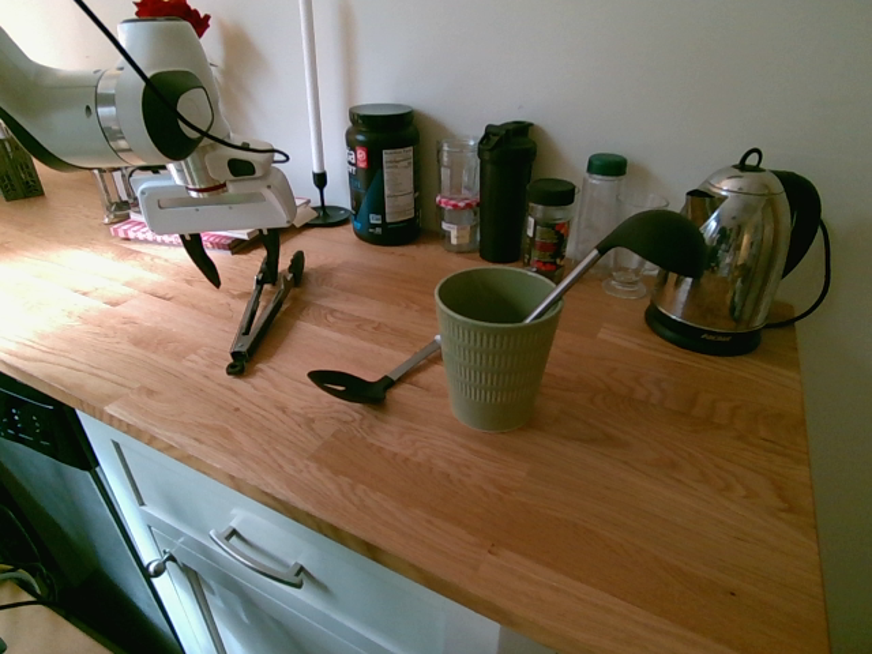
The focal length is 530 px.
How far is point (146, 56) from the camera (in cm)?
53.8
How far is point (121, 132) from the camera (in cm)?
52.2
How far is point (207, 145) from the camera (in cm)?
63.3
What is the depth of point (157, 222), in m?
0.71
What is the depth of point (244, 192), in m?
0.69
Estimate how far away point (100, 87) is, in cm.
51.5
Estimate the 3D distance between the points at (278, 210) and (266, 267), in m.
0.10
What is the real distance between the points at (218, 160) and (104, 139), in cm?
13.3
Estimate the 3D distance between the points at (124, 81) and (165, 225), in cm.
23.4
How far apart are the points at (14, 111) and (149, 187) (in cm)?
18.2
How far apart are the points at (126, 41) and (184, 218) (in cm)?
22.1
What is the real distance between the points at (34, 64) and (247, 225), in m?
0.27
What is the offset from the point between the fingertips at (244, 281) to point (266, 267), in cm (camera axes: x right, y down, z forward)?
4.2, -1.7, -2.9
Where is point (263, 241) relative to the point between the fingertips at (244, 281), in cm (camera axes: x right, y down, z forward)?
4.6, -5.0, -5.6
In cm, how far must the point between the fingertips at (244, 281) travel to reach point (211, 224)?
10.8
